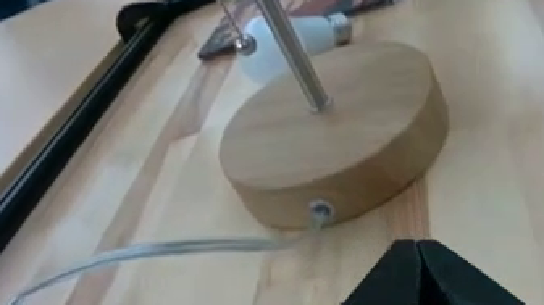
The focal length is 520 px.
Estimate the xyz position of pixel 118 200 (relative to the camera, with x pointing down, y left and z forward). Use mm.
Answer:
(37, 111, 415)

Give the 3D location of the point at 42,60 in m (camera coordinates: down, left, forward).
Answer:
(-0.138, 0.339, 0.870)

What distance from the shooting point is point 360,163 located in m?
0.263

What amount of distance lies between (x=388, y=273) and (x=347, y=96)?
241 millimetres

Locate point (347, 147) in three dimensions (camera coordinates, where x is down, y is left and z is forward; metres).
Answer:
(-0.002, -0.041, 0.276)

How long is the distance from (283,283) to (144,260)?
0.111 meters

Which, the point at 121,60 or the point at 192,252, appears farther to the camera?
the point at 121,60

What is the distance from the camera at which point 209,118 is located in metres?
0.455

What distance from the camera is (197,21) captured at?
693 mm

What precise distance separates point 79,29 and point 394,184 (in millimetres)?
781

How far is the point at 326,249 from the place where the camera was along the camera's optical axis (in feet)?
0.883

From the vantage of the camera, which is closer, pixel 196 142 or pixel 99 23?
pixel 196 142

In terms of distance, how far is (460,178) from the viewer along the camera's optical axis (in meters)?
0.260

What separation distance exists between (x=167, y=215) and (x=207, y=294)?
0.312 ft

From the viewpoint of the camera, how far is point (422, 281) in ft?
0.268

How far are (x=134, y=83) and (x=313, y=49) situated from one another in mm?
265

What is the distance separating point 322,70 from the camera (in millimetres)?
359

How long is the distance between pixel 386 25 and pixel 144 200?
0.239 meters

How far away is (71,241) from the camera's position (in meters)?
0.402

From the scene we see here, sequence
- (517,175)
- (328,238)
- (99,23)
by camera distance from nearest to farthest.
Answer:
1. (517,175)
2. (328,238)
3. (99,23)

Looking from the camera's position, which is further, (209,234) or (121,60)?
(121,60)

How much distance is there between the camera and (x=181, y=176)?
1.310 feet

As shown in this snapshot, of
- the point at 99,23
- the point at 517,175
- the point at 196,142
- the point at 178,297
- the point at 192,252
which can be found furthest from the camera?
the point at 99,23
